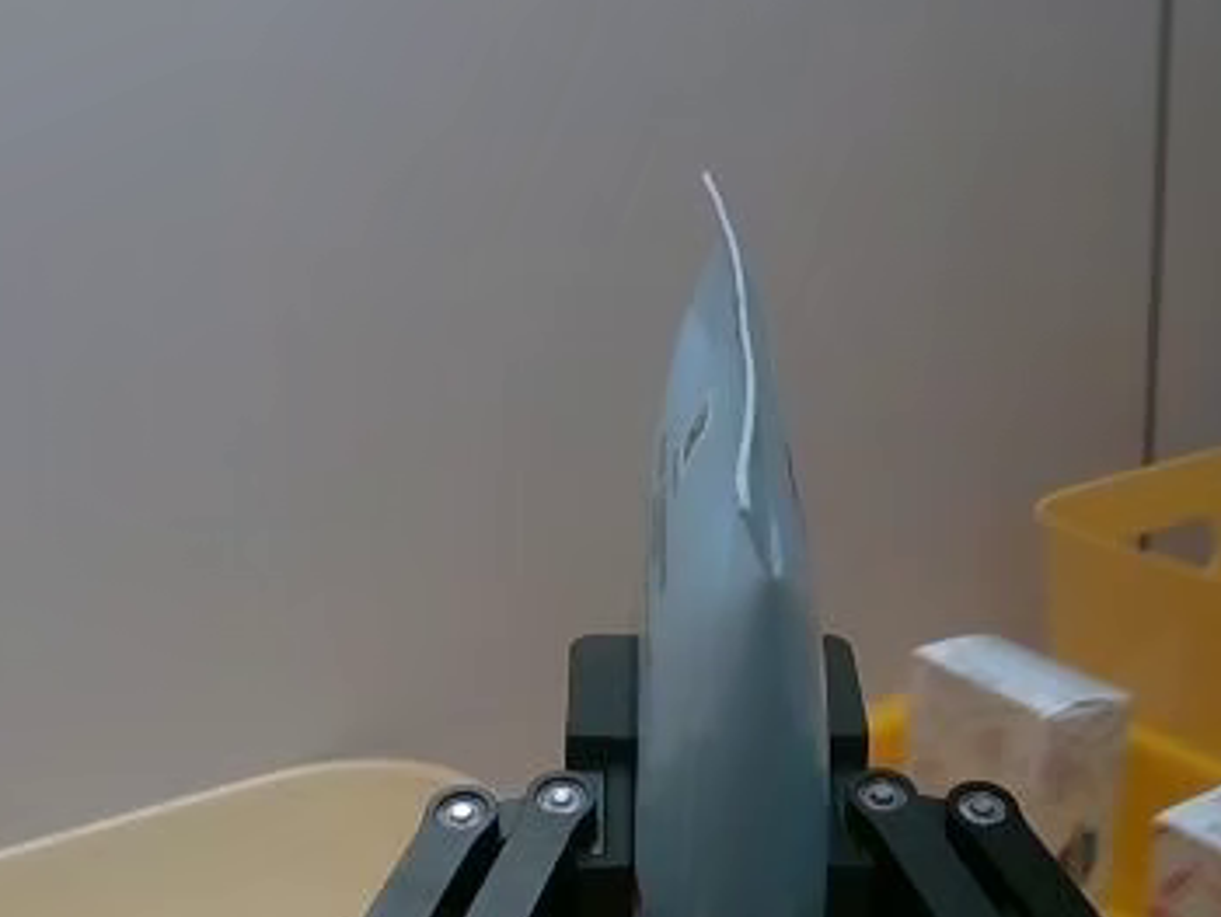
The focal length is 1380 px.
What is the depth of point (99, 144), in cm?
37.1
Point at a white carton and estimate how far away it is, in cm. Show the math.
Position in the image: (1002, 713)
Endpoints: (909, 701), (1115, 795)
Size in pixels = sqrt((1115 - 909)^2 + (795 - 701)^2) = 226 px
True size: about 6.9 cm
Depth = focal length * true size / size in pixels = 1380 * 6.9 / 226 = 42.1 cm
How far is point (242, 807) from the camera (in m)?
0.421
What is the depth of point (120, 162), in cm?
37.5
